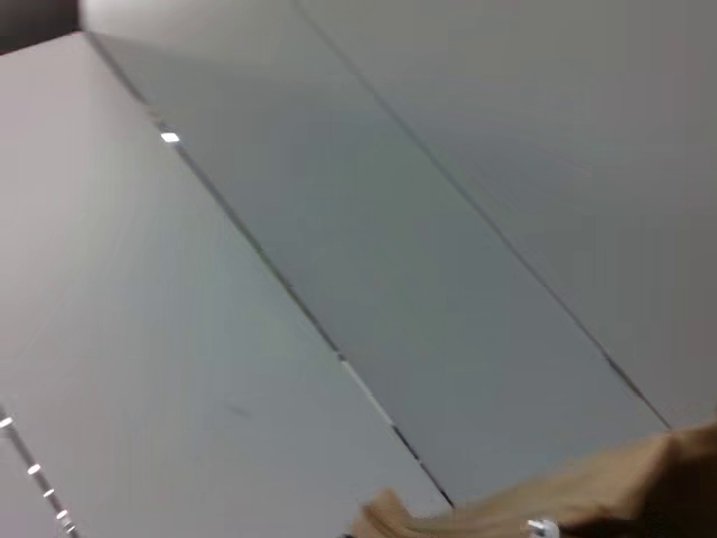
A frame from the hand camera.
Looking through the camera, pixel (410, 223) is about 723 millimetres away.
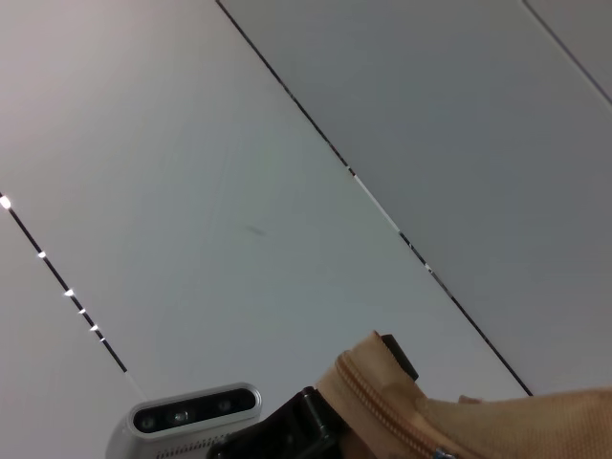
Looking through the camera, pixel (524, 355) is about 746 millimetres away.
